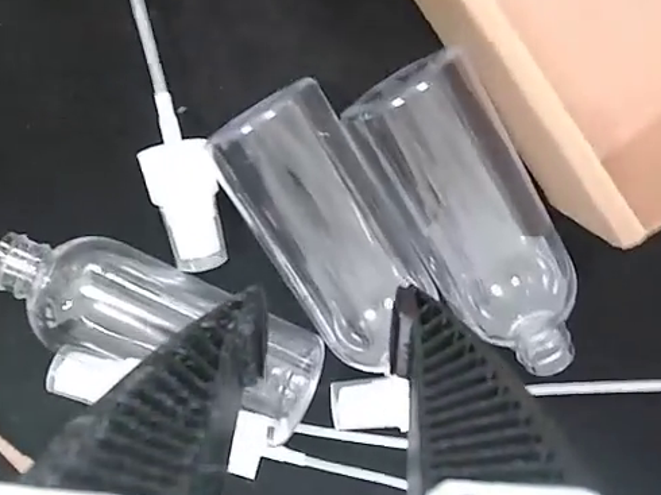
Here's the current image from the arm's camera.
<question>What depth does the camera see pixel 649,305 at? Reply in plain English.</question>
<answer>Relative to the camera, pixel 649,305 sits at a depth of 236 mm.</answer>
<question>How far away does pixel 532,11 sit from the point where this was shot? Reply in plain English.</question>
<answer>The distance from the camera to pixel 532,11 is 196 mm.</answer>
<question>how far pixel 2,126 from pixel 421,188
Reply in plain English.</question>
<answer>The vector from pixel 2,126 to pixel 421,188 has a length of 141 mm.</answer>
<question>Where along the depth axis is pixel 447,166, counting from the camera? Reply in plain English.</question>
<answer>Along the camera's viewing axis, pixel 447,166 is 180 mm out.</answer>
<question>Tell me the distance between the camera and pixel 170,209. Reply in plain English.</question>
<answer>The camera's distance to pixel 170,209 comes out to 195 mm.</answer>
